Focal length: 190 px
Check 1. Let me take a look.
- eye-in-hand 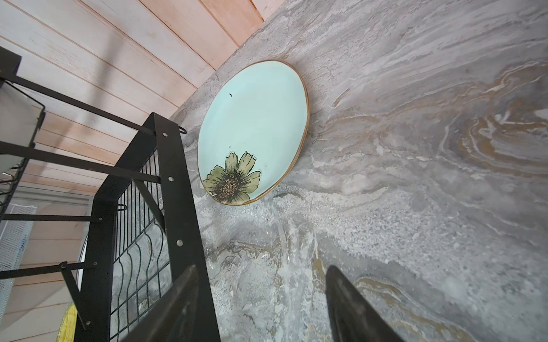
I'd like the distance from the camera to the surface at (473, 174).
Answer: Maybe 0.138 meters.
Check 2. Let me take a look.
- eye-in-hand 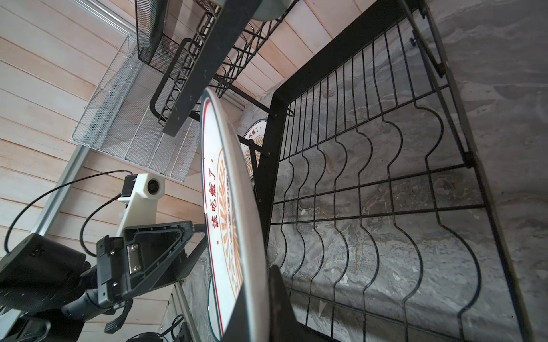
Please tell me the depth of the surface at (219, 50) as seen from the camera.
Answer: It's 0.148 meters away.
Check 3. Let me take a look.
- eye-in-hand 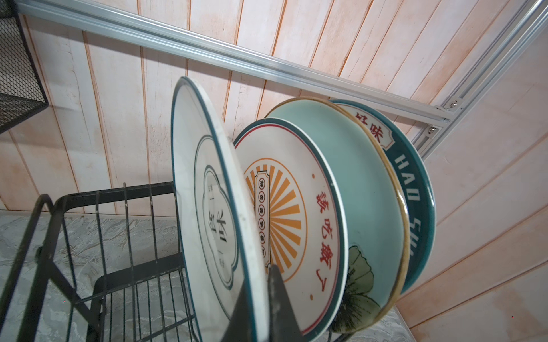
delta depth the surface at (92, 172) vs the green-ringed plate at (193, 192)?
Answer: The surface at (92, 172) is 0.214 meters farther back.
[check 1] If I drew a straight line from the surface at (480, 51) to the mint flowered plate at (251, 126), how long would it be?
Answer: Straight line: 0.234 meters.
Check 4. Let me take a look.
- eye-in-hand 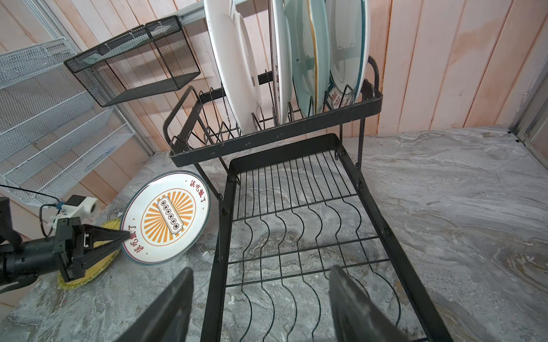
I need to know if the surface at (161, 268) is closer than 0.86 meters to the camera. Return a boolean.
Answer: true
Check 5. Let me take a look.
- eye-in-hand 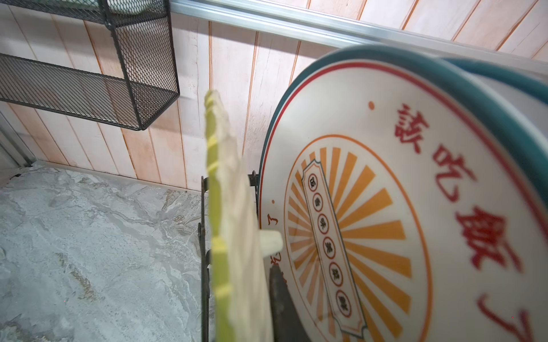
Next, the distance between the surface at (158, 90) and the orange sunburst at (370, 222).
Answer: Best guess: 0.339 meters.
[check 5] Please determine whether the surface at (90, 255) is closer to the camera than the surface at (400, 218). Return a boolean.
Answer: false
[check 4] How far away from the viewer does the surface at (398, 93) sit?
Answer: Around 0.475 meters.
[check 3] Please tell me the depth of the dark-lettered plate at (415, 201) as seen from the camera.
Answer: Close to 0.143 meters.
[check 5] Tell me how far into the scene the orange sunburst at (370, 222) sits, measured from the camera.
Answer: Roughly 0.088 meters.
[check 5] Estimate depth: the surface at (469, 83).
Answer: I'd estimate 0.047 meters.
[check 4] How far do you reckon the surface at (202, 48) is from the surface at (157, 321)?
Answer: They're about 0.628 meters apart.
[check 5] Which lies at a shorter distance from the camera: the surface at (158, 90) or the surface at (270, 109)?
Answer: The surface at (158, 90), it seems.
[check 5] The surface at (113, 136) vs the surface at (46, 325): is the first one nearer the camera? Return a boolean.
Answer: false
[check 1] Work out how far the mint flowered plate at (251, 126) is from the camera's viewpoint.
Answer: I'd estimate 0.289 meters.
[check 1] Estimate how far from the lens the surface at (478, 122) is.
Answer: Its depth is about 0.143 meters.
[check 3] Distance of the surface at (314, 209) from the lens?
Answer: About 0.138 meters from the camera.
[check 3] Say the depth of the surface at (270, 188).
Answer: It's roughly 0.187 meters from the lens.
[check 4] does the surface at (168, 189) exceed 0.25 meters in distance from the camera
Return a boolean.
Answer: true
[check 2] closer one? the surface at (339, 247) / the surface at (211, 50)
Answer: I'd say the surface at (211, 50).
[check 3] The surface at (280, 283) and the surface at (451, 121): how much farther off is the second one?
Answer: Close to 0.344 meters.
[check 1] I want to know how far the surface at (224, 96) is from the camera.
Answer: Its depth is about 0.327 meters.
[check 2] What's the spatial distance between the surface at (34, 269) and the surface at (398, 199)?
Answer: Best guess: 0.404 meters.
